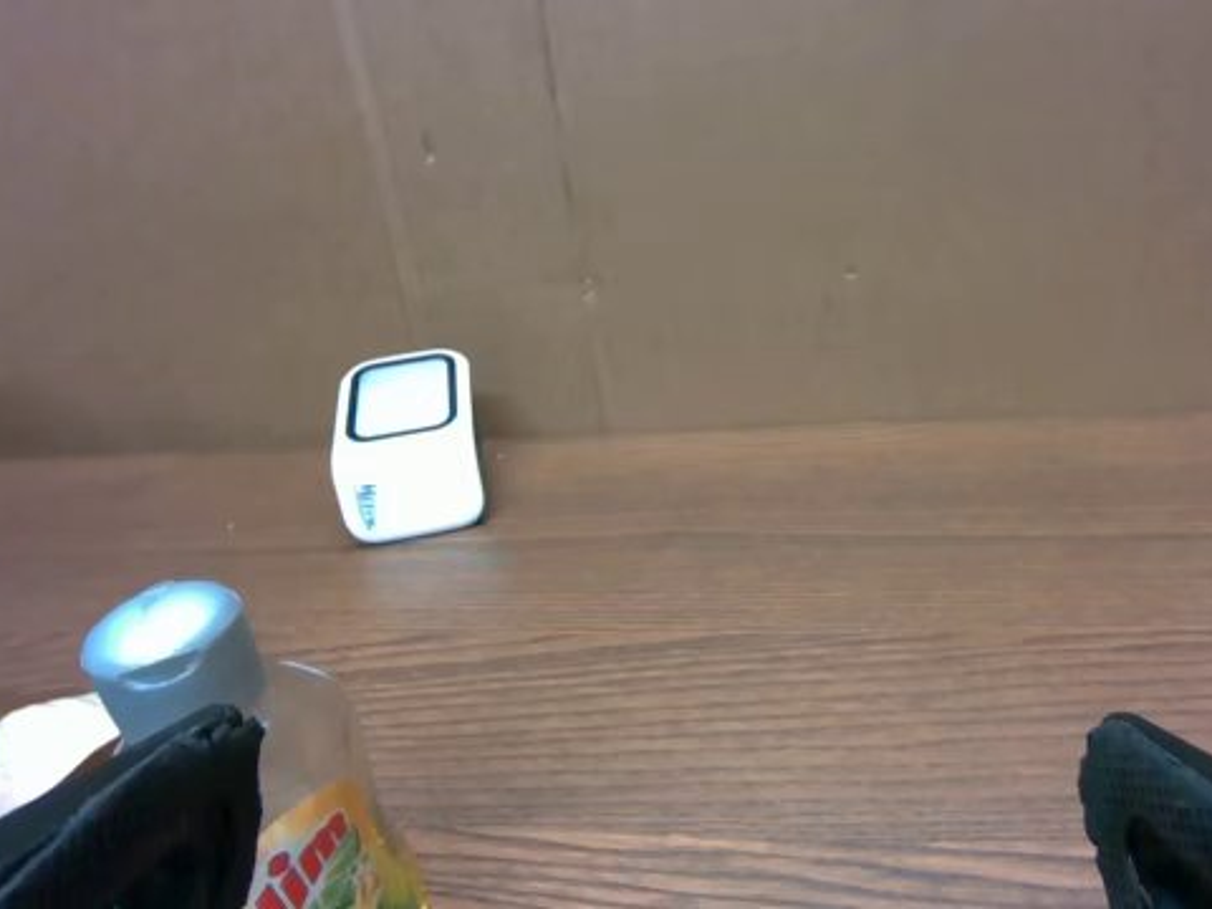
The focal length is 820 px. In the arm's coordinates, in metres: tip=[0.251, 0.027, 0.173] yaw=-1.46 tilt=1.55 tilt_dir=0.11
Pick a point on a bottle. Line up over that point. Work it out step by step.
Bottle: pixel (175, 660)
Going straight down, the gripper lands: below the picture
Gap right in the picture ≈ -0.113 m
Gap up in the picture ≈ 0.064 m
Picture right, in the arm's axes = (cos(yaw), sin(yaw)) = (cos(-1.46), sin(-1.46)) = (0.111, -0.994)
Picture up, in the arm's axes = (-sin(yaw), cos(yaw)) = (0.994, 0.111)
Move = gap right × picture right + gap up × picture up = -0.113 × (0.111, -0.994) + 0.064 × (0.994, 0.111) = (0.051, 0.119) m
Target = tip + move = (0.251, 0.027) + (0.051, 0.119) = (0.302, 0.146) m
Length of the move = √(0.051² + 0.119²) = 0.129 m
Lined up to begin with (within 0.02 m)? 0.129 ≥ 0.02, so no
